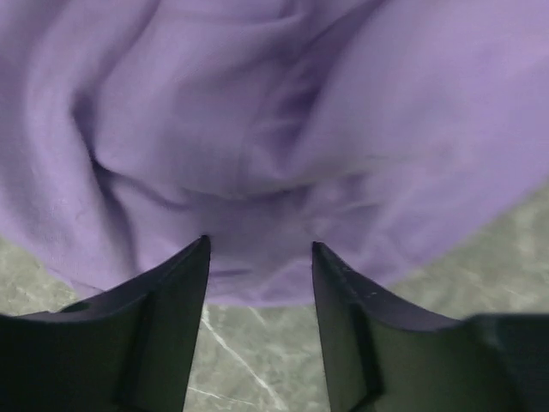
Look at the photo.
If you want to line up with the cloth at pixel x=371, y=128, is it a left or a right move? Right.
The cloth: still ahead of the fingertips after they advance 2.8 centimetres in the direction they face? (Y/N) Y.
